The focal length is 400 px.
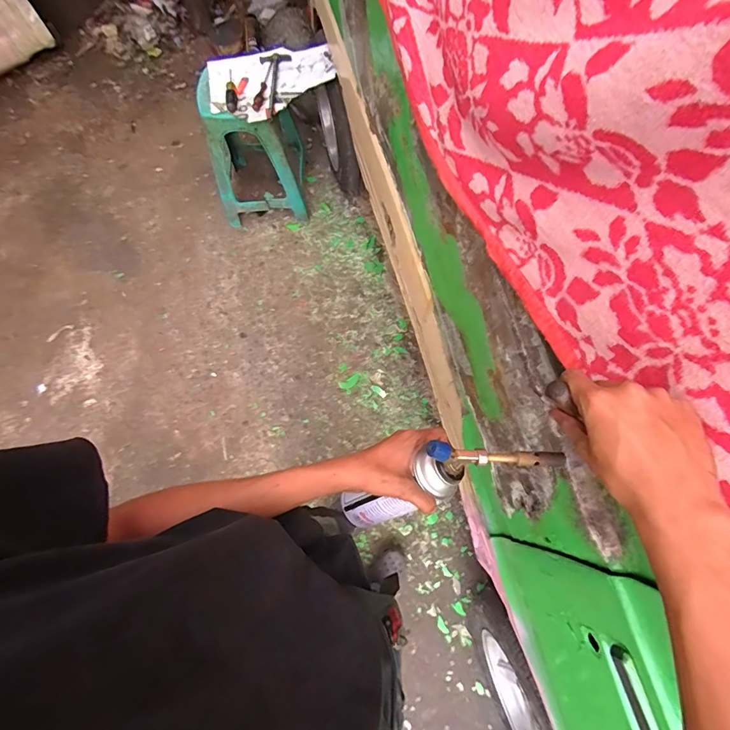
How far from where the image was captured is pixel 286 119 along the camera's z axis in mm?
1500

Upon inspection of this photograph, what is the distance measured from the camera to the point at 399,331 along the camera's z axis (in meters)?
1.478

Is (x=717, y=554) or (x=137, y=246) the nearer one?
(x=717, y=554)

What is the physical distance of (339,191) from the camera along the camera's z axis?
162.6 centimetres

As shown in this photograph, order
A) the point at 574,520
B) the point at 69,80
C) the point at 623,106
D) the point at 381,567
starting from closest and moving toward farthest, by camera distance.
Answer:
the point at 623,106
the point at 574,520
the point at 381,567
the point at 69,80

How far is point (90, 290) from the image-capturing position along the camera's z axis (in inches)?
60.91

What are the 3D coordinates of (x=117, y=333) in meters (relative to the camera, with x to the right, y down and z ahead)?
(-0.922, -0.118, 1.497)

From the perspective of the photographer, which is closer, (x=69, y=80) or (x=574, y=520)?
(x=574, y=520)

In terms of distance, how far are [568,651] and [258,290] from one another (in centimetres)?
149.7

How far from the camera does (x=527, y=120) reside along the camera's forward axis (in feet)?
1.256

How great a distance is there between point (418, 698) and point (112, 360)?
1494 millimetres

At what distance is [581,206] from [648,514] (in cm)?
27.3

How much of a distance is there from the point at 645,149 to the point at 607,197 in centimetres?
5.9

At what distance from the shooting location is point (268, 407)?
142.3 centimetres

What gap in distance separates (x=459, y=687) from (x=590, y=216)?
4.376 ft

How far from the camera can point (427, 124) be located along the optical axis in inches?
23.94

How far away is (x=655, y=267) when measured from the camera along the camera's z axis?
32.3 centimetres

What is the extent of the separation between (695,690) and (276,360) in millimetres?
1352

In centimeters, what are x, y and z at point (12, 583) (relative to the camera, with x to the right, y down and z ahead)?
(-18.5, 11.5, 21.1)

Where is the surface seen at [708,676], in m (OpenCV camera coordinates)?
(0.185, 0.168, 0.216)

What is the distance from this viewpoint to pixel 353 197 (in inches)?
62.95

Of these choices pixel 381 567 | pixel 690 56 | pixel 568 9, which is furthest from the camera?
pixel 381 567

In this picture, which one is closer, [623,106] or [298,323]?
[623,106]
